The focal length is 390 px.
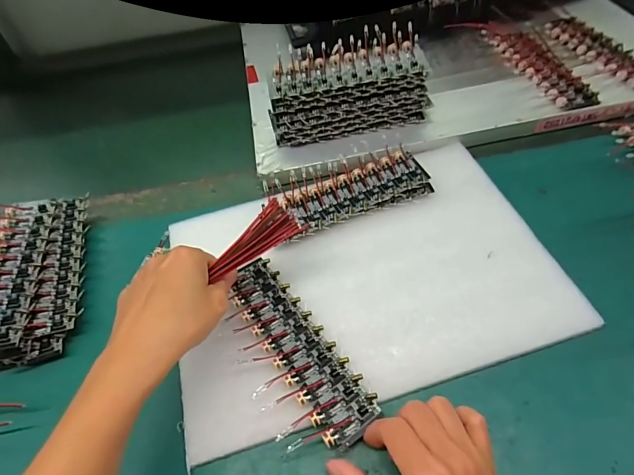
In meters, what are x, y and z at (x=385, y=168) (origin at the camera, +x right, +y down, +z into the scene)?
(0.068, -0.069, 0.386)

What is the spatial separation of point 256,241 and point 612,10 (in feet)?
1.981

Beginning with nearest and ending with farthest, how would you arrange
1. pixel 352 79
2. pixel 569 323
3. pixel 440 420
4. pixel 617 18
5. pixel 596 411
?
pixel 440 420, pixel 596 411, pixel 569 323, pixel 352 79, pixel 617 18

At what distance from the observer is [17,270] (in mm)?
348

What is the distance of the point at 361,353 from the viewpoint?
0.291 metres

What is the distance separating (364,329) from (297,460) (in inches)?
4.03

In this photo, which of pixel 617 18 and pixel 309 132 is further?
pixel 617 18

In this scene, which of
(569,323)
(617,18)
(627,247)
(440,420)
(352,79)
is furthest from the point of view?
(617,18)

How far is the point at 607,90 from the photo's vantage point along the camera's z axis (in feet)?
1.422

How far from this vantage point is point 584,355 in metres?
0.286

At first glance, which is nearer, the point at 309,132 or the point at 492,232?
the point at 492,232

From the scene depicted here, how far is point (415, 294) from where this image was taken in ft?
1.048

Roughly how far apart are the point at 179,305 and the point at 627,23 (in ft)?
2.100

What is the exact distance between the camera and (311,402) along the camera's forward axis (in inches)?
10.62

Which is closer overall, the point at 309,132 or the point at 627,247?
the point at 627,247

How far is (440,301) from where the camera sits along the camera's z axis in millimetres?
313

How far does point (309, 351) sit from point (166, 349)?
10.9 centimetres

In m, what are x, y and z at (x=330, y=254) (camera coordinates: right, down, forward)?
(0.012, 0.015, 0.342)

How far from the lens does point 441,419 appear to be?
0.779ft

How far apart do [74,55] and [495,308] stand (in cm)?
75.8

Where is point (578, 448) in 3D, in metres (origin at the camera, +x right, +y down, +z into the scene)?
(0.173, 0.140, 0.255)

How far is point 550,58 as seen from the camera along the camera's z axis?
46.3cm

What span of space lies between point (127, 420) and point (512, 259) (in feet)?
0.997
